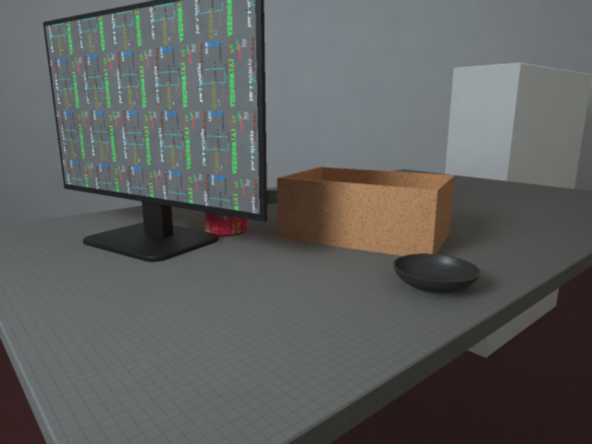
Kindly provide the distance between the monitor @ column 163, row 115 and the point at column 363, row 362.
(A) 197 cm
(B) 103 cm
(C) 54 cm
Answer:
C
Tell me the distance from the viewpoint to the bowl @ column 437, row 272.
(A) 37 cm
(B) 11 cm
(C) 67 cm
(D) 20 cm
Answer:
C
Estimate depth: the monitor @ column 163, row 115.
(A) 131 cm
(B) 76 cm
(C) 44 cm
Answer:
B
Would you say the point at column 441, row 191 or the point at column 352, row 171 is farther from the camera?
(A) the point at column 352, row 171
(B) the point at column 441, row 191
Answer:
A
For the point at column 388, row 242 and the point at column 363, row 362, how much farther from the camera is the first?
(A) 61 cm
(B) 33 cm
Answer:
B
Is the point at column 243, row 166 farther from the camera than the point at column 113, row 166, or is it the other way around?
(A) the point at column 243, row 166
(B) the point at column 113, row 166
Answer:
B
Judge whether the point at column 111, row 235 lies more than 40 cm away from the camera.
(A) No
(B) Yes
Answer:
B
